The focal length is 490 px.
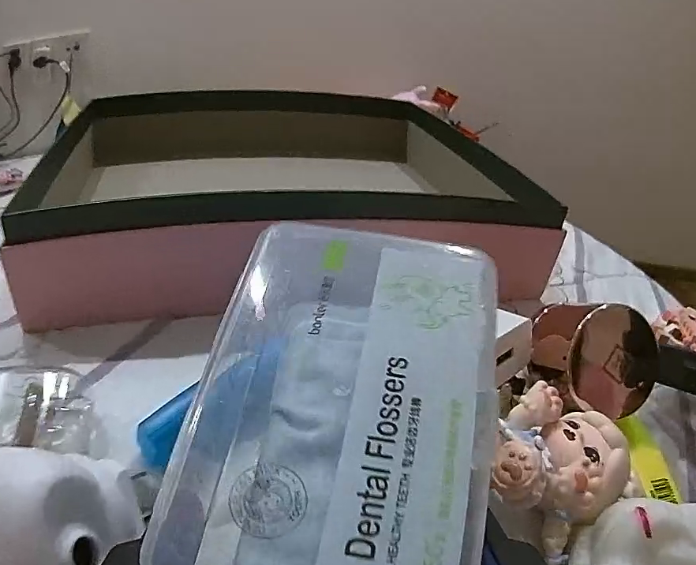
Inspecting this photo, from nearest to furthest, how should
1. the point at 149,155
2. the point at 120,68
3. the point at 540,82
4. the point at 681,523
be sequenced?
1. the point at 681,523
2. the point at 149,155
3. the point at 120,68
4. the point at 540,82

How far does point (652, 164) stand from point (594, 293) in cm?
194.6

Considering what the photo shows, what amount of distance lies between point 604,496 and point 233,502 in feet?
0.397

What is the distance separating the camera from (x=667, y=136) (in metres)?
1.704

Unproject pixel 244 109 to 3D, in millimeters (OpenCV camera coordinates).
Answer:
(-83, -147, 382)

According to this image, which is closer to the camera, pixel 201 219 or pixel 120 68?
pixel 201 219

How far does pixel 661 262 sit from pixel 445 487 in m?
2.574

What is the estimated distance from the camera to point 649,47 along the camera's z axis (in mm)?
1460

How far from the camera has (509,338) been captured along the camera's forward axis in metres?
0.184

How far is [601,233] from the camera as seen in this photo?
1899mm

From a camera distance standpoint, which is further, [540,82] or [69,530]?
[540,82]

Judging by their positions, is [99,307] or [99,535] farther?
[99,307]

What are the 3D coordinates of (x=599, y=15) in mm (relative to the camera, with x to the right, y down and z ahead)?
(874, -979, 1358)

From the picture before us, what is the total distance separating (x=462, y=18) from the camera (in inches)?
50.74

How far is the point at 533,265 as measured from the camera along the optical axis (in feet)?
0.820

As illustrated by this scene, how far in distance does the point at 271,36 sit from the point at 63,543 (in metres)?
1.338

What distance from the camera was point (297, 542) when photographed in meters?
0.068

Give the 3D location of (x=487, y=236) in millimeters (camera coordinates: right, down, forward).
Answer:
(67, -24, 230)

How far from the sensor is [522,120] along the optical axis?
153.1 centimetres

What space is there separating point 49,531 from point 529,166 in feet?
5.843

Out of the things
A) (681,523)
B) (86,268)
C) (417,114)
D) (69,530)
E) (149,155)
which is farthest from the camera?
(417,114)

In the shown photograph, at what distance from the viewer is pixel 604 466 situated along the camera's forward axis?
0.441 feet

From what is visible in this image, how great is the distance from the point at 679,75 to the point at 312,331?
2.219m
